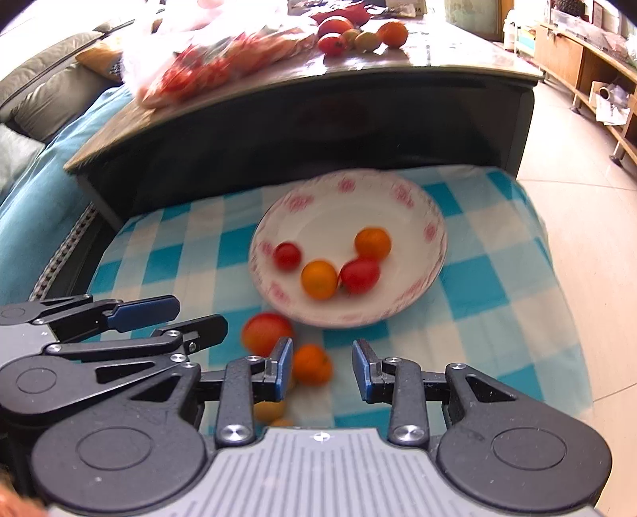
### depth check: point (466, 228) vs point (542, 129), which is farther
Point (542, 129).

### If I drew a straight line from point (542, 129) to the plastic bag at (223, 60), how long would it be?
Approx. 112.6 centimetres.

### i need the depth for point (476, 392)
Approx. 7.6 centimetres.

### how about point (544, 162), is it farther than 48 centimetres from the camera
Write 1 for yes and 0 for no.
1

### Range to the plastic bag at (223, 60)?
Approx. 24.5 centimetres.

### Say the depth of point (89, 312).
Approx. 13.5 centimetres.

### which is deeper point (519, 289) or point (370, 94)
Point (370, 94).

